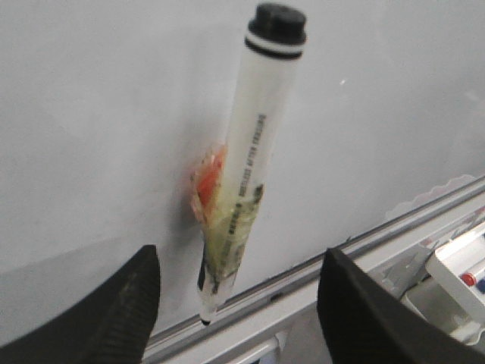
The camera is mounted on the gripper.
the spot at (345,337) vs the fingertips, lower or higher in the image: lower
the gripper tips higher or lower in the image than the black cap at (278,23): lower
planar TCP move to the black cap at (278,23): 0.9 cm right / 7.2 cm up
